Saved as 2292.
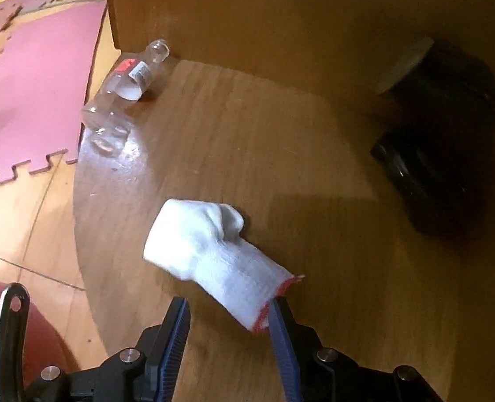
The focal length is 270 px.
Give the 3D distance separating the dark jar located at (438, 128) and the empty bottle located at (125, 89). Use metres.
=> 0.233m.
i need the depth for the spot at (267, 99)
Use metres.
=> 0.222m.
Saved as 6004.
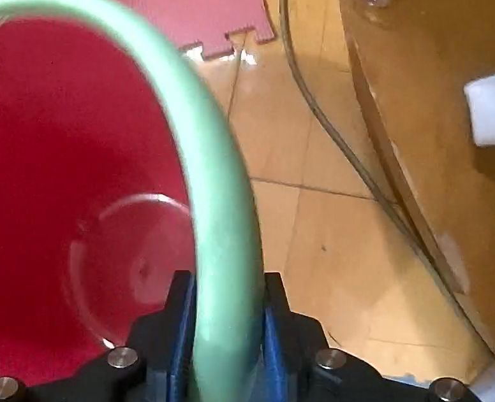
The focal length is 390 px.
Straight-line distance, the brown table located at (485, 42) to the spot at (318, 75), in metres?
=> 0.178m.
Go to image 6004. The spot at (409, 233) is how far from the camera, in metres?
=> 0.344m.
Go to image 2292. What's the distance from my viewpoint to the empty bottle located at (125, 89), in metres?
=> 0.179m.
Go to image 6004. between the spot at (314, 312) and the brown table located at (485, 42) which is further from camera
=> The spot at (314, 312).
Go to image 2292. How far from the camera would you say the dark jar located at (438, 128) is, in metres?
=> 0.158m.
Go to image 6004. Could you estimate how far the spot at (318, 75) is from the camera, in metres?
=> 0.376m.
